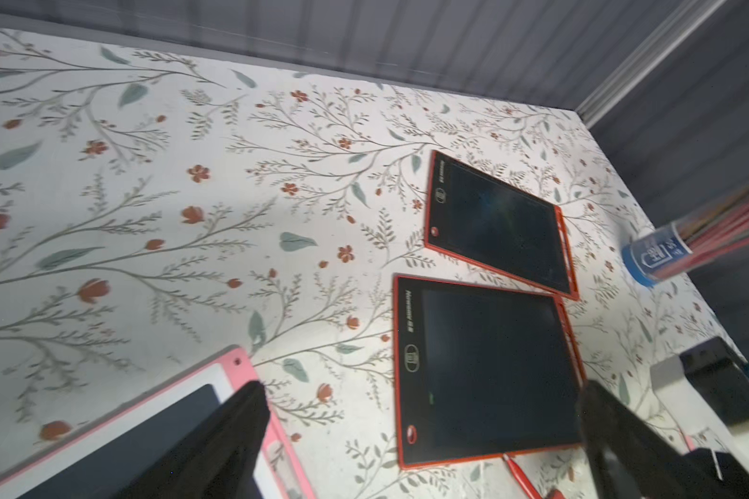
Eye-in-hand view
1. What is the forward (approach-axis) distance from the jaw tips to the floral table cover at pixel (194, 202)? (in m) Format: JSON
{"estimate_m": 0.178}
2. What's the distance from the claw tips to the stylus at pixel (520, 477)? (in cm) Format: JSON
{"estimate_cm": 24.4}
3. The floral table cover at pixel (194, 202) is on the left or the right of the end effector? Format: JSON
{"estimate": "left"}
